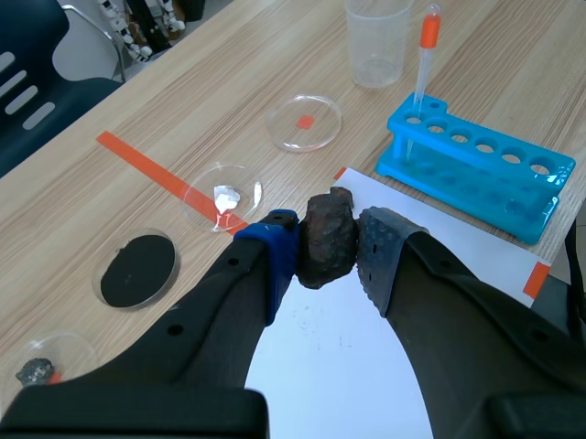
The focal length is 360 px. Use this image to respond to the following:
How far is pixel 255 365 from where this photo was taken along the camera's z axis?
30.3cm

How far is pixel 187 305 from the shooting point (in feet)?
0.28

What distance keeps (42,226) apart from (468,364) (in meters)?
0.48

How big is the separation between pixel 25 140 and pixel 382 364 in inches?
45.29

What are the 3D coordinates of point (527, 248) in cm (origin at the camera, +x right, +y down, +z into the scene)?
(20.7, 2.0, 32.0)

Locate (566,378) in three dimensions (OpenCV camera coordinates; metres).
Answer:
(0.047, 0.026, 0.061)

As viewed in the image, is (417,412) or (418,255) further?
(417,412)

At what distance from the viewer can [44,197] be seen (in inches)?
17.72

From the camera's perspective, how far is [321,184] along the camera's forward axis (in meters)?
0.39

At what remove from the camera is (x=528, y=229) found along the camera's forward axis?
0.32 metres

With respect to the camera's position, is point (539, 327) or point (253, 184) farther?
point (253, 184)

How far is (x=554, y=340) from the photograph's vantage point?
0.07 meters

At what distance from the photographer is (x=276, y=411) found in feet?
0.93

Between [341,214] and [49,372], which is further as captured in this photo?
[49,372]

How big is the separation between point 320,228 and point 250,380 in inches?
8.14

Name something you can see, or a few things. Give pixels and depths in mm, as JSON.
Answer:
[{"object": "mineral", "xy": [327, 239], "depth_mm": 142}]

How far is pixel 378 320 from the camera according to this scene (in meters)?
0.31

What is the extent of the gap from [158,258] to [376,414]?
9.89 inches
